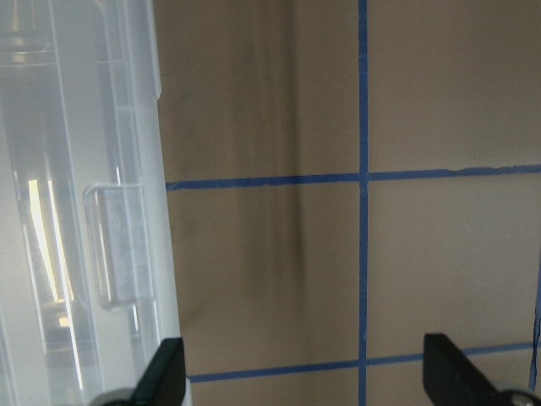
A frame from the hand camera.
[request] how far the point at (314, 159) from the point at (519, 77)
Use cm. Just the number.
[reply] 26.0
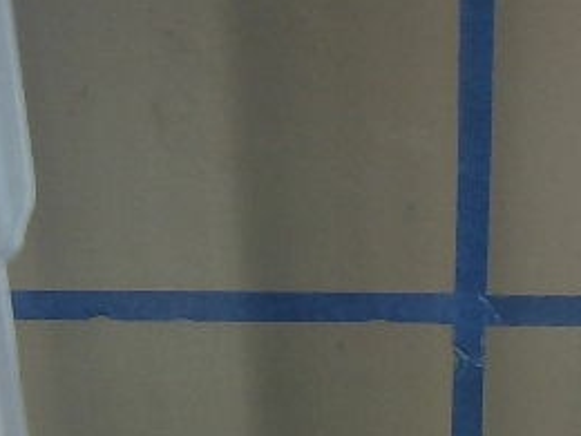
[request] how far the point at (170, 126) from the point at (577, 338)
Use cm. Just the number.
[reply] 13.9
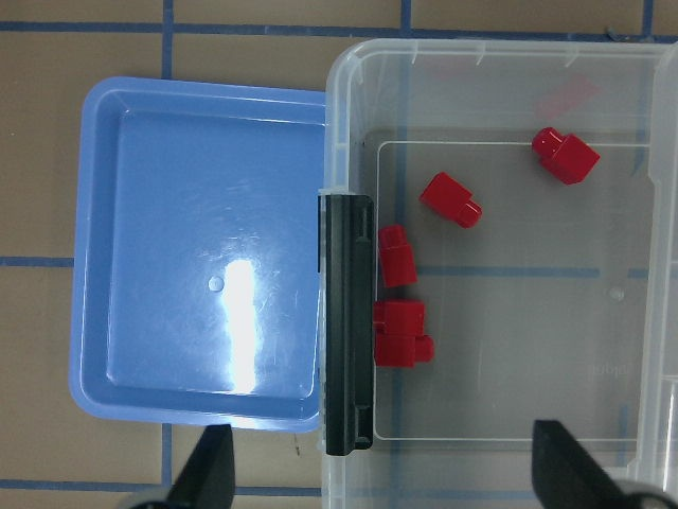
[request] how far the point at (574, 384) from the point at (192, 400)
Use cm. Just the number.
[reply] 39.4
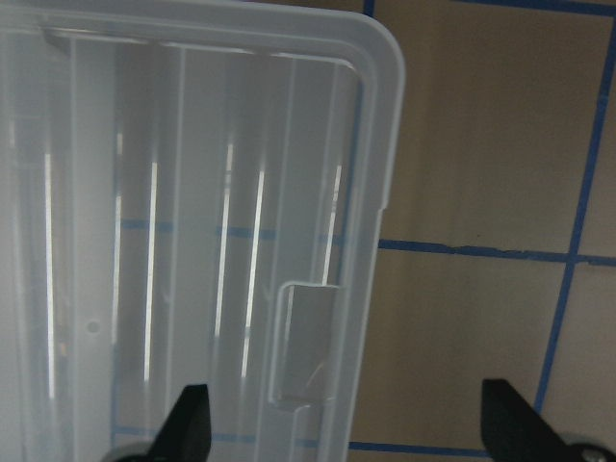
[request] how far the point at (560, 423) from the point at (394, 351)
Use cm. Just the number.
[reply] 21.4
